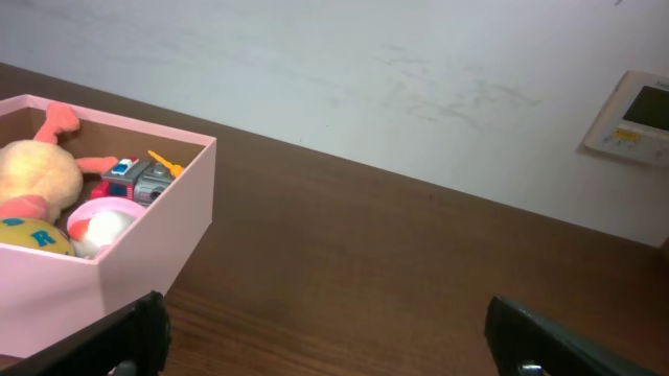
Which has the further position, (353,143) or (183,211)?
(353,143)

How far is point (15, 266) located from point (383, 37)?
0.515 m

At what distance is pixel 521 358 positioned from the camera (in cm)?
8.1

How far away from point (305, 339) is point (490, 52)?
0.485 metres

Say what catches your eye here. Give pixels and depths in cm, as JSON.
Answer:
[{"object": "white wall", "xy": [365, 72], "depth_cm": 56.2}, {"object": "small pale control panel", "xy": [635, 118], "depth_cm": 51.2}]

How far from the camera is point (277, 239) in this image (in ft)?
1.279

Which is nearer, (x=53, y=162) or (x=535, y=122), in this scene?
(x=53, y=162)

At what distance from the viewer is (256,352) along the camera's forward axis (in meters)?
0.267

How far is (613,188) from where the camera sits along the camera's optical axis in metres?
0.580

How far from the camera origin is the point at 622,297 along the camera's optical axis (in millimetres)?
455

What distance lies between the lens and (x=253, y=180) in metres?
0.491

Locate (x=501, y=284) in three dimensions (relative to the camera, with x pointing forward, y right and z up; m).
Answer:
(0.414, 0.208, -0.120)

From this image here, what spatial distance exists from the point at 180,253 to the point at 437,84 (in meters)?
0.456

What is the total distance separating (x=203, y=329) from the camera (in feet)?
0.894

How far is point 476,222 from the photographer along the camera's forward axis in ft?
1.768

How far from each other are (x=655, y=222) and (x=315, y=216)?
61.7 cm

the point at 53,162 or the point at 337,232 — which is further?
the point at 337,232

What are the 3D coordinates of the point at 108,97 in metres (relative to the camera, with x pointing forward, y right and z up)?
(0.629, -0.418, 0.167)
